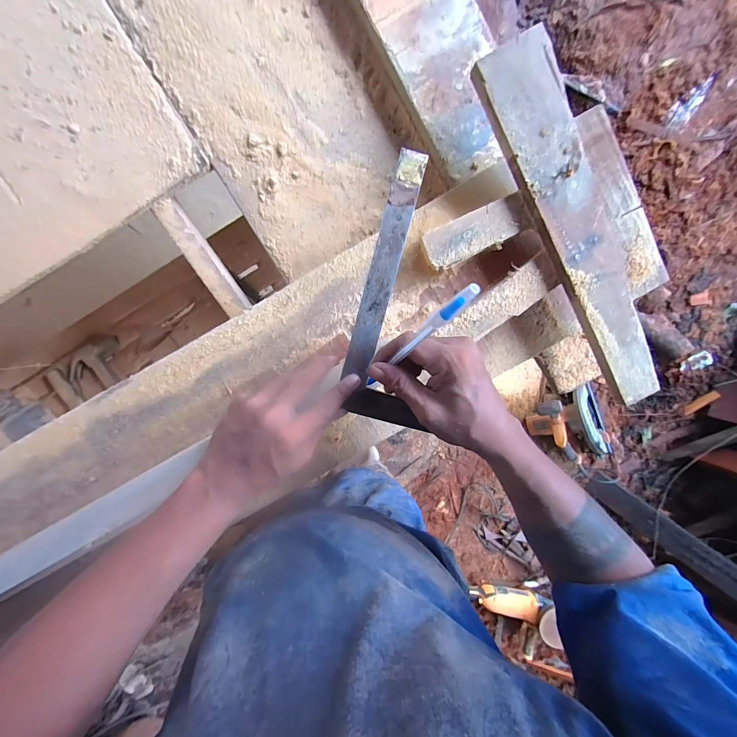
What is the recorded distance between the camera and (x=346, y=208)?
41.8 cm

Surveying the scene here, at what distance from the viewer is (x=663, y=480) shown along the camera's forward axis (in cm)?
126.9

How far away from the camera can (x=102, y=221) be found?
0.409 m

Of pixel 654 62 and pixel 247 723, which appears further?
pixel 654 62

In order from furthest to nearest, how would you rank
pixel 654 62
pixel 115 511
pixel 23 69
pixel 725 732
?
pixel 654 62 → pixel 23 69 → pixel 115 511 → pixel 725 732

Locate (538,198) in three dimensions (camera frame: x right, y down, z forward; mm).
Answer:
(176, -176, 330)

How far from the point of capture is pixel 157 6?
0.383 m

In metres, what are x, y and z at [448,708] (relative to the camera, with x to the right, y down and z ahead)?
(0.045, 0.189, 0.177)

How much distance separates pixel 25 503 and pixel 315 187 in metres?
0.546

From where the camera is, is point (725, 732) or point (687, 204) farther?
point (687, 204)

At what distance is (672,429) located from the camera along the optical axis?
1.240 meters

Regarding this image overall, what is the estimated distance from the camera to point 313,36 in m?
0.393

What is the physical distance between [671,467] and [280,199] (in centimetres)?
164.8

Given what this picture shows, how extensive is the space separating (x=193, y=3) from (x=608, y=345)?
632 mm

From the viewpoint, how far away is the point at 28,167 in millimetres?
401

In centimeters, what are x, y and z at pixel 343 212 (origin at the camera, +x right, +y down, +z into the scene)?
(-3.3, -20.5, 41.9)

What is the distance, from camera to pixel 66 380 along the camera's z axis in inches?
29.20

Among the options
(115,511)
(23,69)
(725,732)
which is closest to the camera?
(725,732)

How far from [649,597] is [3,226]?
0.789m

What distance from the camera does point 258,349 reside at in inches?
15.30

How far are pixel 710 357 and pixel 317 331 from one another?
1.536m

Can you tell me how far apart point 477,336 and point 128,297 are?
785 millimetres
